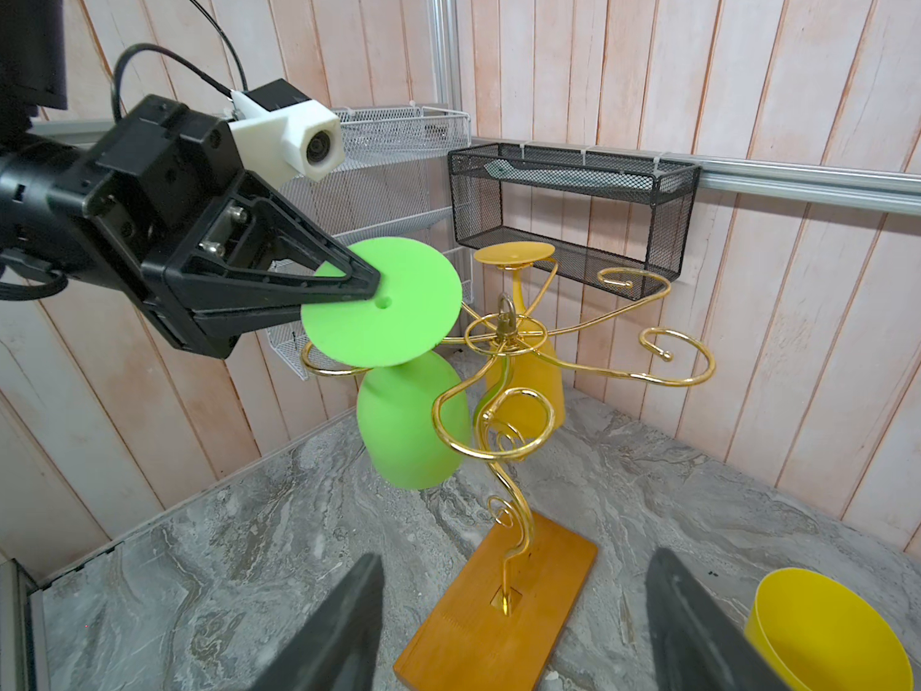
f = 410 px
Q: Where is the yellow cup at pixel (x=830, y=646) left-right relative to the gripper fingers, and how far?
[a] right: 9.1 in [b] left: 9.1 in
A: a
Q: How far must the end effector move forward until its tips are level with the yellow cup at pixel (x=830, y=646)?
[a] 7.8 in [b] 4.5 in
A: b
